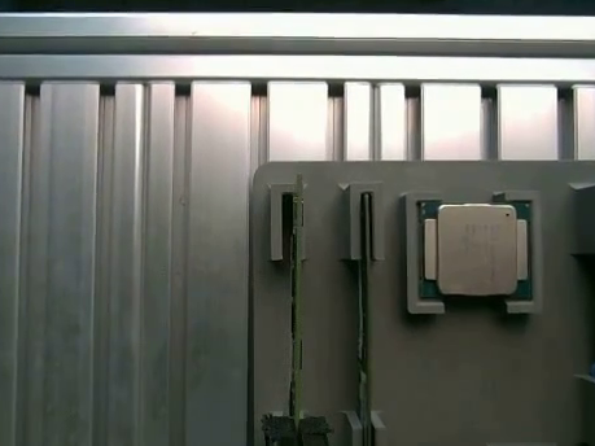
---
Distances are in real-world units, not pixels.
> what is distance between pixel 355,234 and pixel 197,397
0.114 m.
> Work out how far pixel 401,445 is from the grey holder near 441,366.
0.043 m.
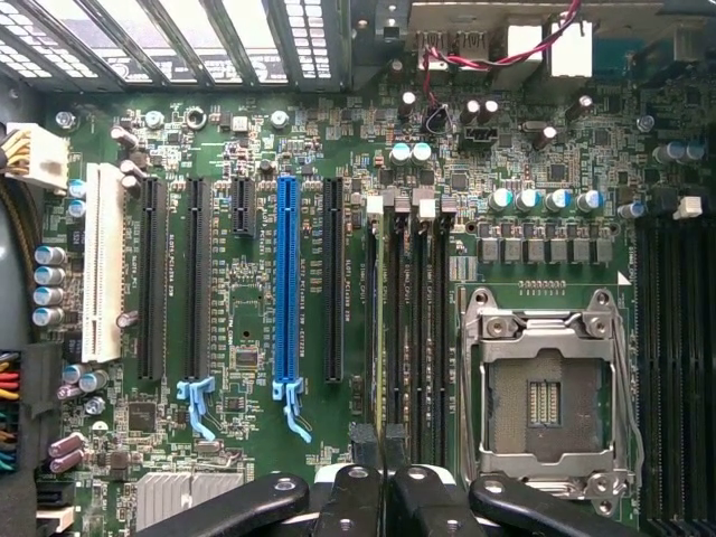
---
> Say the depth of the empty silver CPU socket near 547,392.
0.199 m.
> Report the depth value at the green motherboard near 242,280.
0.203 m.
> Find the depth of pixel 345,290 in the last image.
0.202 m.
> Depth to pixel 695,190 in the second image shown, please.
0.203 m.
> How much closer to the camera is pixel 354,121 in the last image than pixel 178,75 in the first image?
0.061 m.
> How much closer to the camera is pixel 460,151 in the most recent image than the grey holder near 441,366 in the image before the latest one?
0.045 m.
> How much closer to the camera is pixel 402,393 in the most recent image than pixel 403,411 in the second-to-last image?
0.049 m.
